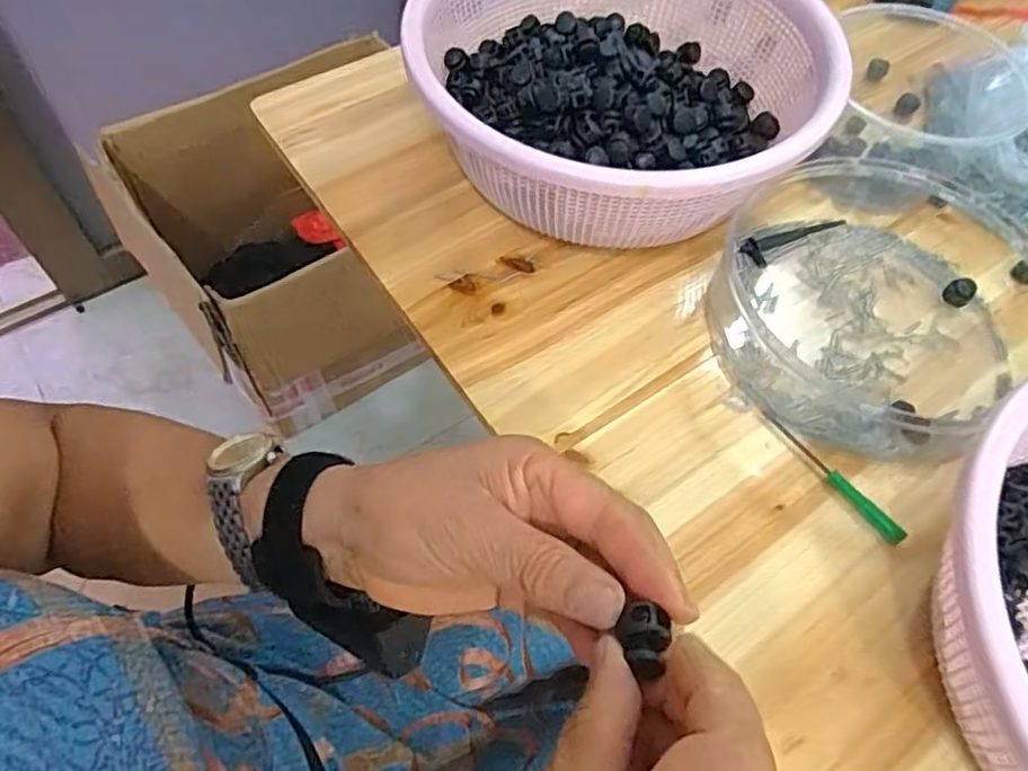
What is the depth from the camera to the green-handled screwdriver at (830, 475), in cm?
39.9
